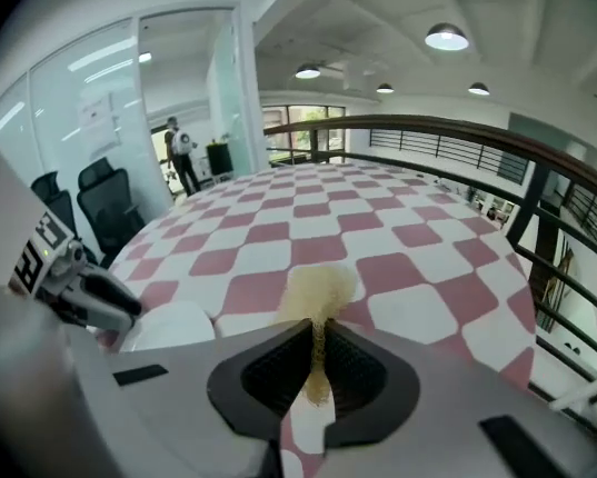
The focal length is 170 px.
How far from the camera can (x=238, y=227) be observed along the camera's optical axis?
35.6cm

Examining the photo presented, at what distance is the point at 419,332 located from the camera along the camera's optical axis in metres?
0.135

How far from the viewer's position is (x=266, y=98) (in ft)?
12.055

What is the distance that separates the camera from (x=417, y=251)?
0.224 meters

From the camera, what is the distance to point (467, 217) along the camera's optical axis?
10.64 inches

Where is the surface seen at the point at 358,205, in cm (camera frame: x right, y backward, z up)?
(14.0, -36.9, 8.0)

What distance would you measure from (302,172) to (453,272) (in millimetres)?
612

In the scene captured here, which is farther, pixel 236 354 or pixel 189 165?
pixel 189 165

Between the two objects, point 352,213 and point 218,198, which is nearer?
point 352,213

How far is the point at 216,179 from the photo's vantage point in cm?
258.0

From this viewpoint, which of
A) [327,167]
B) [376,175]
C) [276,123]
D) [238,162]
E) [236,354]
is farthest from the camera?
[276,123]

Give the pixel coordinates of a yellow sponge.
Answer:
(318,289)

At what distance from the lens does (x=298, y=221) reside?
33.9 centimetres

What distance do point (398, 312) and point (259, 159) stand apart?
1.906 metres

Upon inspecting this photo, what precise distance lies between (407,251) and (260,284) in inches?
8.88

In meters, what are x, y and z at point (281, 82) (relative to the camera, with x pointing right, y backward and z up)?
(-0.563, -3.428, 4.102)

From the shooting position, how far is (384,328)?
14.9 centimetres

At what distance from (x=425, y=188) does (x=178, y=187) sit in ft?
13.509
